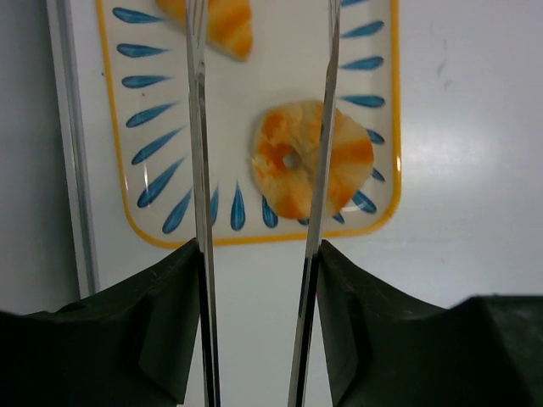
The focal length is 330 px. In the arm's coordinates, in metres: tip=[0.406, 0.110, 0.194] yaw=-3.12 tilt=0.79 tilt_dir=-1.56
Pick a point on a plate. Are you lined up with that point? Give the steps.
Plate: at (283, 71)
Going straight down, the gripper lands at: (265, 207)
Error right in the image ≈ 0.019 m
Error up in the image ≈ 0.130 m
Image right, in the arm's axes = (cos(yaw), sin(yaw)) = (cos(-3.12), sin(-3.12)) = (-1.000, -0.022)
Image up, in the arm's axes = (-sin(yaw), cos(yaw)) = (0.022, -1.000)
Move = error right × image right + error up × image up = 0.019 × (-1.000, -0.022) + 0.130 × (0.022, -1.000) = (-0.016, -0.130) m
Goal = tip + move = (0.406, 0.110) + (-0.016, -0.130) = (0.390, -0.020) m
Length of the move = √((-0.016)² + (-0.130)²) = 0.131 m
Lined up (within 0.02 m)? 0.131 ≥ 0.02, so no
